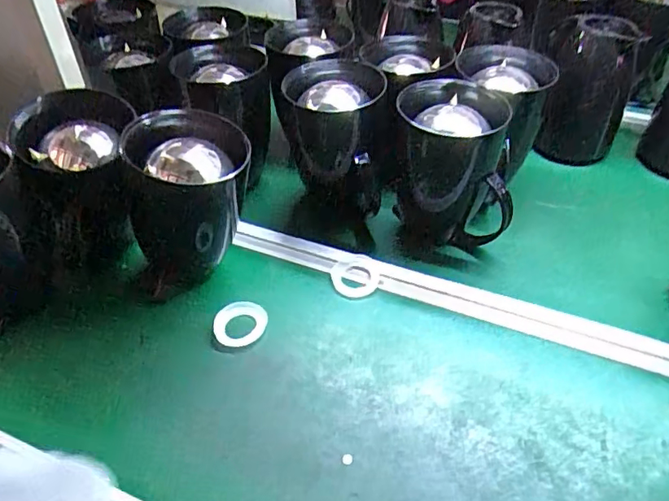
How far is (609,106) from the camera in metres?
0.85

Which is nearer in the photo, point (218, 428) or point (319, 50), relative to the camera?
point (218, 428)

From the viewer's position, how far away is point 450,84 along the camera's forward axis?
0.69 m

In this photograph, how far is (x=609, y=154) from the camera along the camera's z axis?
905mm

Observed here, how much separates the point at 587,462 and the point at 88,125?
0.62 meters

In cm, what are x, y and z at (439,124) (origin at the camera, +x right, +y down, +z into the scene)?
(12.7, -15.3, 65.4)

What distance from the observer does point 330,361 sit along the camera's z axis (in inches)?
22.83

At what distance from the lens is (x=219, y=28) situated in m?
0.82

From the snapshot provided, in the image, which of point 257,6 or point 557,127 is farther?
point 257,6

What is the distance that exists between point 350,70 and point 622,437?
0.53 metres

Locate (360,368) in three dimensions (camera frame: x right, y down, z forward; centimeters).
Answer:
(2.8, 12.6, 57.5)

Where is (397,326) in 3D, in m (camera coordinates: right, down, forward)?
(0.073, 0.088, 0.621)

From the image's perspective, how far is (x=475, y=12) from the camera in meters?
0.84

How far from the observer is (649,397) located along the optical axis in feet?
1.80

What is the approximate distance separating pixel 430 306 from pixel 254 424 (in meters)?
0.25

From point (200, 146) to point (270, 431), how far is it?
1.002 feet

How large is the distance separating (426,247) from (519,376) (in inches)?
9.44

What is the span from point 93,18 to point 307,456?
2.458 ft

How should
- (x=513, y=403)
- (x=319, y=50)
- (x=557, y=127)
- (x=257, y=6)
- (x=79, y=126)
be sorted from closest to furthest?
(x=513, y=403) < (x=79, y=126) < (x=319, y=50) < (x=557, y=127) < (x=257, y=6)

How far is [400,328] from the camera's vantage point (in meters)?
0.62

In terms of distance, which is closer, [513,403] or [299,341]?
[513,403]

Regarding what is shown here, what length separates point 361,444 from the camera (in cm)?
51.3

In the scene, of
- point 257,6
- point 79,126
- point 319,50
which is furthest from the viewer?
point 257,6
